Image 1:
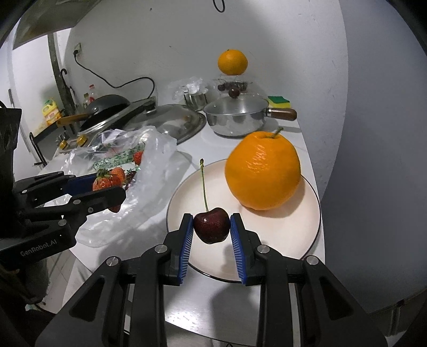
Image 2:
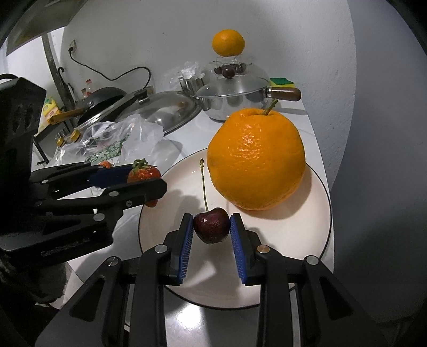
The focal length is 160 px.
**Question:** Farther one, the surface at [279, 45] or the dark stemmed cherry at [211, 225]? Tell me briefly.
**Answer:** The surface at [279, 45], it's more distant.

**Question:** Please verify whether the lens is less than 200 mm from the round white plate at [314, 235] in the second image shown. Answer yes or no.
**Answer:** Yes.

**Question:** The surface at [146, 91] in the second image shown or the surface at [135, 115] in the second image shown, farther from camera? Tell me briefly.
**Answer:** I think the surface at [146, 91] in the second image shown.

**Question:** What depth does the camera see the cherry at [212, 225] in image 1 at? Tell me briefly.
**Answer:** The cherry at [212, 225] in image 1 sits about 113 mm away.

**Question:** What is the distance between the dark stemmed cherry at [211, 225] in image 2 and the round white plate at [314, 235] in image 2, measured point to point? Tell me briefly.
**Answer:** My estimate is 87 mm.

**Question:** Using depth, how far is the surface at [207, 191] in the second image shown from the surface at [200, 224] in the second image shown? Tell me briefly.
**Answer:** About 81 mm, straight-line.

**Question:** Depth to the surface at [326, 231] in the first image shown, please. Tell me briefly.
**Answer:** The surface at [326, 231] in the first image shown sits about 445 mm away.

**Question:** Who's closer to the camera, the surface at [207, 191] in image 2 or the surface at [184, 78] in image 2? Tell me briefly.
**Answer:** the surface at [207, 191] in image 2

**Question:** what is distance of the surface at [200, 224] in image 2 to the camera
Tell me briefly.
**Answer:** Around 115 mm.

